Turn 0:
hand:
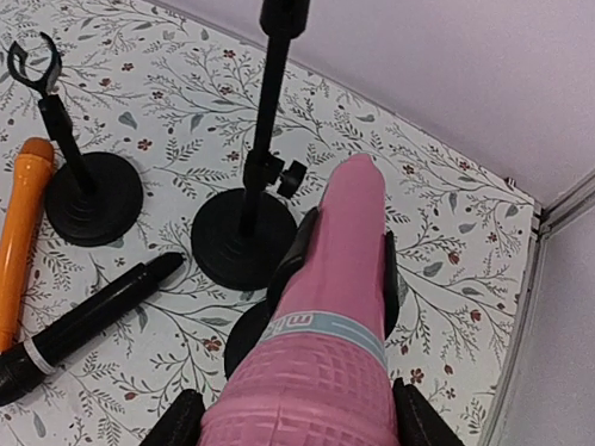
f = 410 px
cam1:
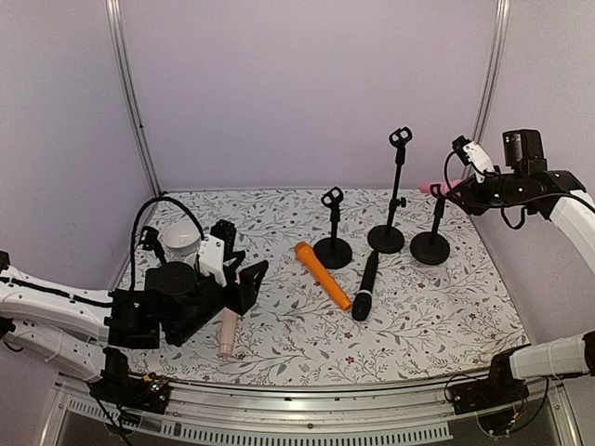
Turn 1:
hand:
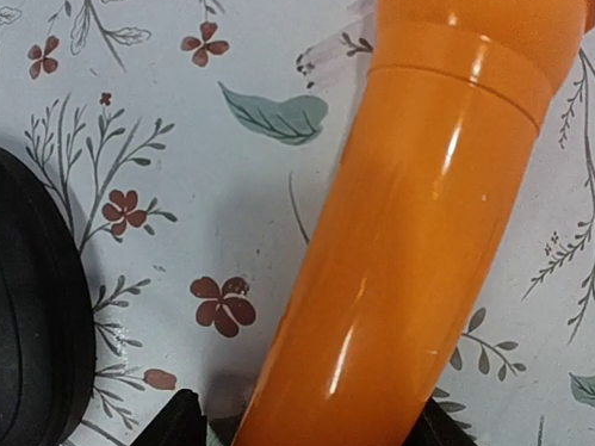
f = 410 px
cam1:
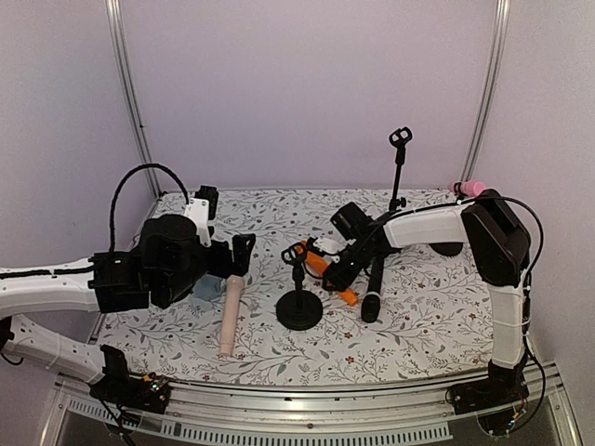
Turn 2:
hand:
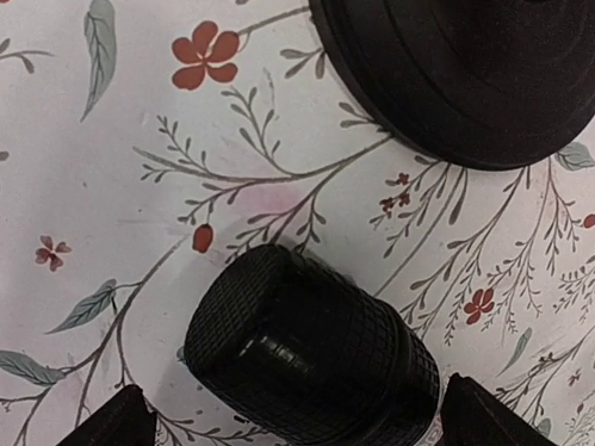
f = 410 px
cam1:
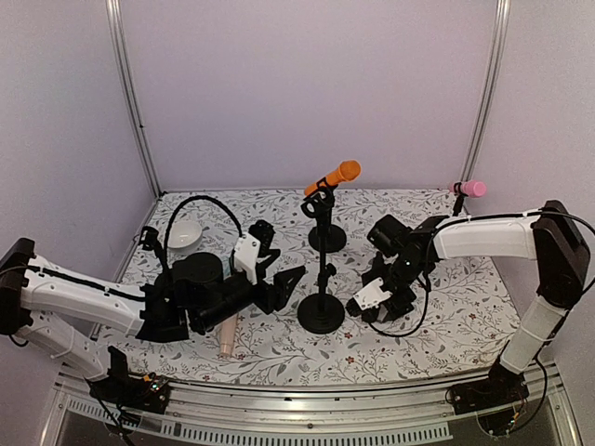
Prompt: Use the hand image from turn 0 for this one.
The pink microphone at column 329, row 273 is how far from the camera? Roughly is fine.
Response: 112 mm

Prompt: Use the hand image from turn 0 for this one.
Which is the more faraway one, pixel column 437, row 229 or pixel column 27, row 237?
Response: pixel column 437, row 229

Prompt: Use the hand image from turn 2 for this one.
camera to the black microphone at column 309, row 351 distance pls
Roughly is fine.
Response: 79 mm

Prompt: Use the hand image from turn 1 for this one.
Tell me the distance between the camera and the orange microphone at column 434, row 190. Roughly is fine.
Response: 63 mm

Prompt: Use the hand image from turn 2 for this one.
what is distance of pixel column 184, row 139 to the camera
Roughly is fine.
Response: 100 mm

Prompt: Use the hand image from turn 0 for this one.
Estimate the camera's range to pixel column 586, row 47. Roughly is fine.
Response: 345 mm

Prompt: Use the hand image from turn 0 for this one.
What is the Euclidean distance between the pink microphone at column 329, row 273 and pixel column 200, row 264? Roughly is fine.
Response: 299 mm

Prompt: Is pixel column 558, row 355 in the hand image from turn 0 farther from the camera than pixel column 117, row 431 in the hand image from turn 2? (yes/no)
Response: yes

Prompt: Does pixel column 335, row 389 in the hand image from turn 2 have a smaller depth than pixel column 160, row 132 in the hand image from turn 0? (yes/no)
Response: yes

